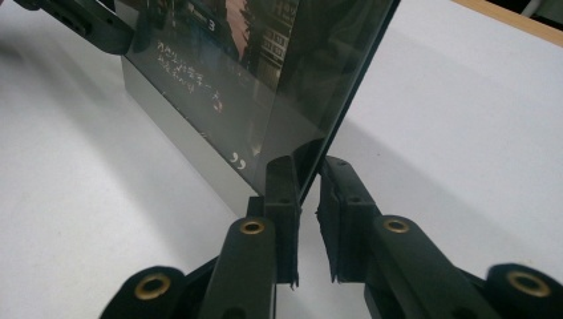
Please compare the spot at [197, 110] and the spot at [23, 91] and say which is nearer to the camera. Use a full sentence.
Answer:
In this photo, of the spot at [197, 110] and the spot at [23, 91], the one closer to the camera is the spot at [197, 110].
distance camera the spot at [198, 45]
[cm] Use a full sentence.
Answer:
In camera coordinates, the spot at [198, 45] has a depth of 10.8 centimeters.
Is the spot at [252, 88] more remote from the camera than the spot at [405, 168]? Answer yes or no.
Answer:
No
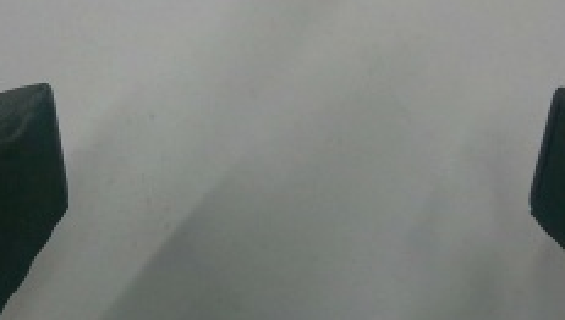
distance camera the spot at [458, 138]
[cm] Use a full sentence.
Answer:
In camera coordinates, the spot at [458, 138] has a depth of 12.7 centimeters.
